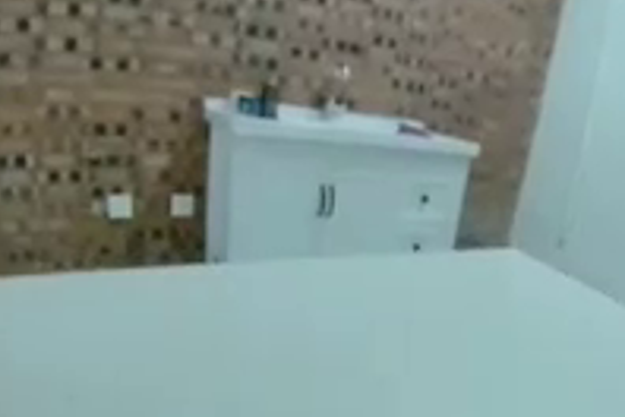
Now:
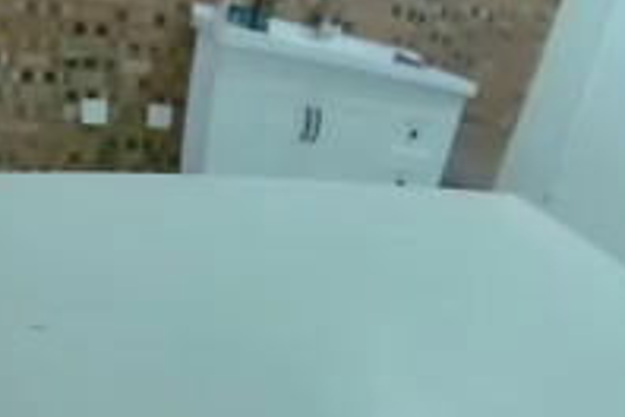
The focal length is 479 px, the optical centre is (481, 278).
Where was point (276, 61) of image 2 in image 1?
[287, 144]
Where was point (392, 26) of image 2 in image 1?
[394, 100]
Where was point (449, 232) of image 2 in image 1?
[456, 293]
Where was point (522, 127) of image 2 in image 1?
[529, 179]
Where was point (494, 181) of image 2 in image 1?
[506, 234]
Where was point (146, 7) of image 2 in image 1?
[160, 105]
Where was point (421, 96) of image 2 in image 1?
[427, 162]
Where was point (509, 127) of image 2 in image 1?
[517, 181]
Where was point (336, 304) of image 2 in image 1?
[350, 366]
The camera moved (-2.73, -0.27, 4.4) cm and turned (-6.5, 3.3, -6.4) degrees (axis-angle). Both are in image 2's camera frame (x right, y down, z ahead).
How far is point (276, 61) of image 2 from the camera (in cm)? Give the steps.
Match in image 1: (287, 144)
Lens distortion: too large to triangulate
Estimated depth: about 142.1 cm
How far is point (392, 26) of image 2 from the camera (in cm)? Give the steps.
Match in image 1: (394, 100)
Lens distortion: too large to triangulate
Estimated depth: about 208.2 cm
